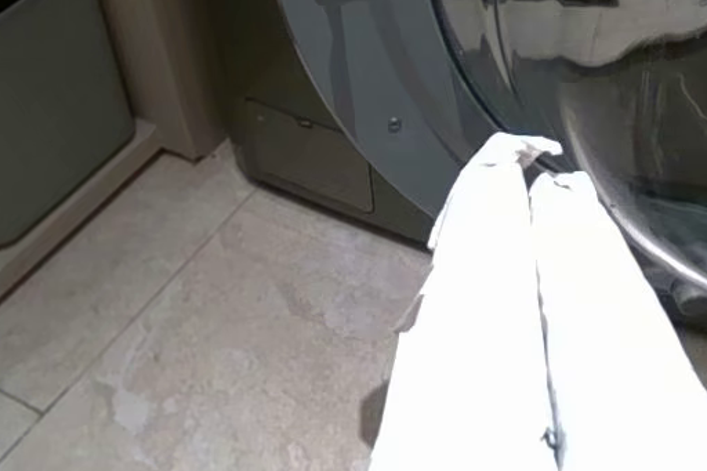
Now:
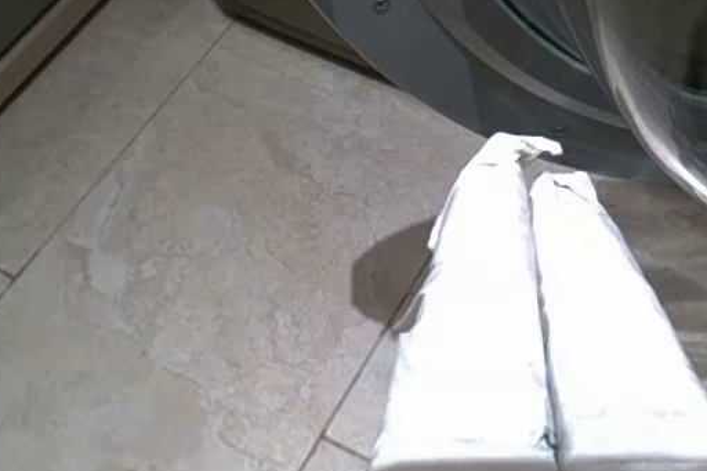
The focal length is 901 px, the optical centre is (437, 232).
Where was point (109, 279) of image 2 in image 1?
[132, 415]
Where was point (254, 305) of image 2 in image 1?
[268, 439]
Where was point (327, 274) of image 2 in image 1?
[338, 410]
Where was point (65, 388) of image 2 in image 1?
out of view
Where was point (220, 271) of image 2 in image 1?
[237, 407]
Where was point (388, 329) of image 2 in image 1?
hidden
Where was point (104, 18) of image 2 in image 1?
[141, 185]
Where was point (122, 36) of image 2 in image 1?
[156, 200]
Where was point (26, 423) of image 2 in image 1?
out of view
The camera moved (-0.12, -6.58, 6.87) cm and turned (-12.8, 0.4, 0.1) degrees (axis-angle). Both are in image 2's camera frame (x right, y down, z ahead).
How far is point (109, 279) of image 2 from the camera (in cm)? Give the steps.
Same point in image 1: (132, 415)
Lens distortion: small
Without the rotation = (132, 415) rotated by (12.8, -0.4, -0.1) degrees = (131, 212)
Disparity in y = 212 - 279 = -67 px
Pixels from centre = 212 - 232 = -20 px
Depth = (focal length · move down - pixels from centre · move ahead) / disparity = (901 · (-6.58) - (-20) · 6.87) / (-67) = (-5928.58 - (-137.4)) / (-67) = -5791.18 / (-67) = 86.4 cm
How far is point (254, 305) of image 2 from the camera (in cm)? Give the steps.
Same point in image 1: (268, 439)
Lens distortion: small
Without the rotation = (268, 439) rotated by (12.8, -0.4, -0.1) degrees = (266, 235)
Disparity in y = 235 - 305 = -70 px
Pixels from centre = 235 - 232 = 3 px
Depth = (focal length · move down - pixels from centre · move ahead) / disparity = (901 · (-6.58) - 3 · 6.87) / (-70) = (-5928.58 - 20.61) / (-70) = -5949.19 / (-70) = 85.0 cm
